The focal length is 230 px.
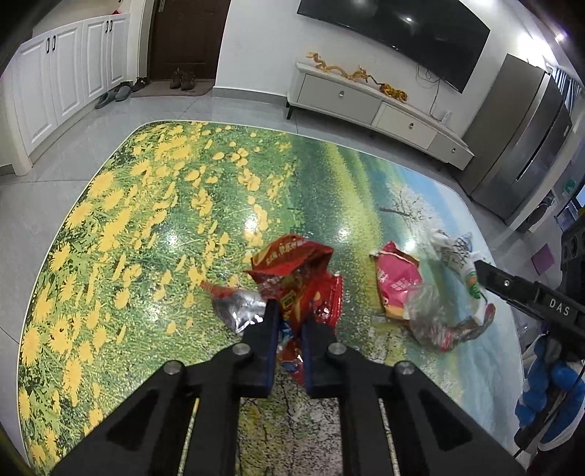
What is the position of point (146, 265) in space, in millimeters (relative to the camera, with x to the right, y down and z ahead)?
(-104, 14, 139)

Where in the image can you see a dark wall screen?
(395,33)

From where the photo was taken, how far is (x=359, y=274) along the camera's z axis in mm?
181

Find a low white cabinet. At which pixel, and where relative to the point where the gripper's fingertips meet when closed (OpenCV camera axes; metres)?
(366, 106), offset (0.555, -1.052, 1.197)

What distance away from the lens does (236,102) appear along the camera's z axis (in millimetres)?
1457

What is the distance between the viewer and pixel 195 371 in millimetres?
68

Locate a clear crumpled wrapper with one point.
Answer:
[431, 319]

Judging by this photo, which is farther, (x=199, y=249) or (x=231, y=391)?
(x=199, y=249)

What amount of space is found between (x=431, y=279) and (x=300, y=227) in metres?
0.148

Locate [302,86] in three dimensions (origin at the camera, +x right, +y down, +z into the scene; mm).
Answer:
(87, -1063, 1222)

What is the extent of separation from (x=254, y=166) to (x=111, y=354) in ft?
0.718

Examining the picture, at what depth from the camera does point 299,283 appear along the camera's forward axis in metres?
0.107

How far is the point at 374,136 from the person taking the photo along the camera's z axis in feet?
5.528

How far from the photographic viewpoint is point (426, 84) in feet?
4.260

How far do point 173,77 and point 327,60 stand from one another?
1.406 m

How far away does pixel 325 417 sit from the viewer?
0.360 feet

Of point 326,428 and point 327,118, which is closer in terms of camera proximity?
point 326,428

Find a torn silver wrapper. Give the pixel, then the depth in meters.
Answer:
(238, 311), 0.127 meters

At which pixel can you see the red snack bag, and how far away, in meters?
[295, 271], 0.106 meters

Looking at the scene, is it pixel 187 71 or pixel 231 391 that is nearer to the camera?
pixel 231 391

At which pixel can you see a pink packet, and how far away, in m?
(397, 282), 0.168 m

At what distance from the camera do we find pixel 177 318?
4.96 inches

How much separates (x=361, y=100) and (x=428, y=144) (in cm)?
75.4
